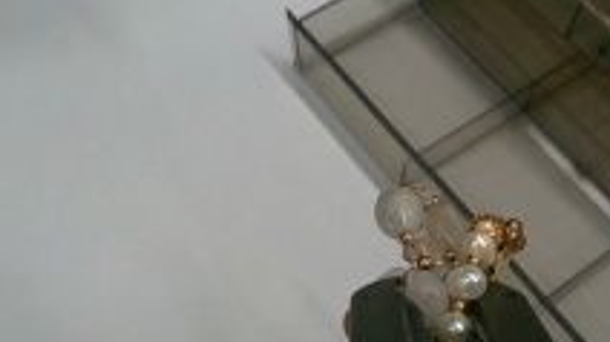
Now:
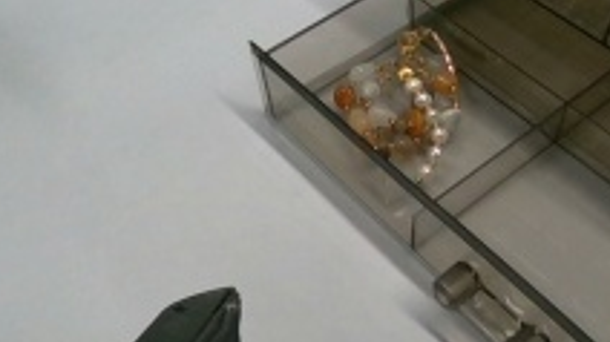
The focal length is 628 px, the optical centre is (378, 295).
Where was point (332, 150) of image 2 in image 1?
[345, 104]
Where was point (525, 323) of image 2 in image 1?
hidden
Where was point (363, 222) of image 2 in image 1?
[366, 163]
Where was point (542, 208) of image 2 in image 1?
[506, 164]
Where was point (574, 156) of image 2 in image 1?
[537, 124]
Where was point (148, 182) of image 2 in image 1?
[197, 116]
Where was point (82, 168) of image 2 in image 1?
[144, 99]
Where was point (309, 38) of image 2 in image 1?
[334, 8]
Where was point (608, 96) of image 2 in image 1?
[573, 75]
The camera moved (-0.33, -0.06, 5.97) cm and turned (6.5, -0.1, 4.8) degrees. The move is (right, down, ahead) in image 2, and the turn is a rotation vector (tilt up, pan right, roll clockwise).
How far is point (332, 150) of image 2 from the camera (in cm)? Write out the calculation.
In image 1: (345, 104)
Lens distortion: small
With the camera's turn undone = (345, 104) rotated by (-6.5, 0.1, -4.8) degrees = (334, 183)
Parallax in y = 183 - 150 = 33 px
Pixels from centre = 183 - 295 = -112 px
Depth = (focal length · move down - pixels from centre · move ahead) / parallax = (628 · (-0.06) - (-112) · 5.97) / 33 = (-37.68 - (-668.64)) / 33 = 630.96 / 33 = 19.1 cm
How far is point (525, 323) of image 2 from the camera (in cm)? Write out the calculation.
In image 1: hidden, so can't triangulate
Depth ≈ 16.2 cm
